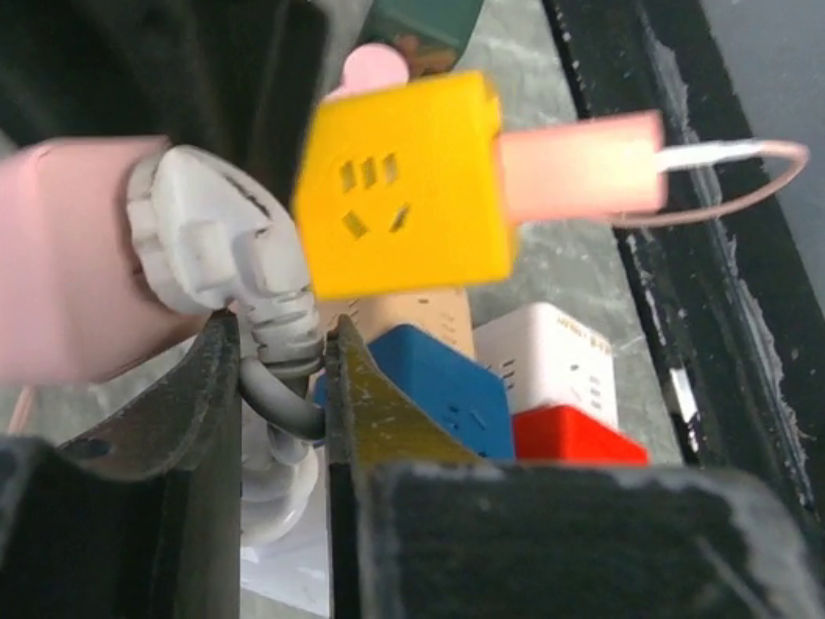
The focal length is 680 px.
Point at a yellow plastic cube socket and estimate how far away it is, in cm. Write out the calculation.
Position in the image: (406, 229)
Opposite edges: (388, 91), (412, 289)
Span in the image = √((412 − 388)² + (289 − 91)²) = 199 px
True span ≈ 5.4 cm
Distance = focal length × true span / span in the image = 680 × 5.4 / 199 = 18.5 cm
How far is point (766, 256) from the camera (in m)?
0.424
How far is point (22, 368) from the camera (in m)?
0.119
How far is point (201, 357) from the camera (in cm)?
11.3
